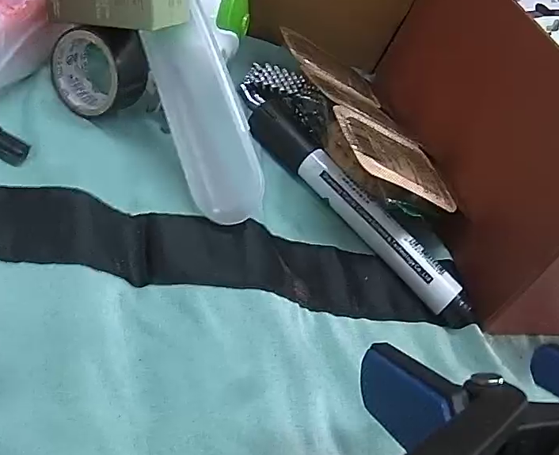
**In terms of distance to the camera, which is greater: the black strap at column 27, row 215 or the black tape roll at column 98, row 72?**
the black tape roll

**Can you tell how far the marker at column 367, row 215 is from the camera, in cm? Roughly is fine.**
about 24 cm

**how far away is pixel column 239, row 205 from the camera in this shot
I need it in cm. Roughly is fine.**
about 20 cm

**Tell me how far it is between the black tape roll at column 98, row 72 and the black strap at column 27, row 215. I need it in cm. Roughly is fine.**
about 7 cm

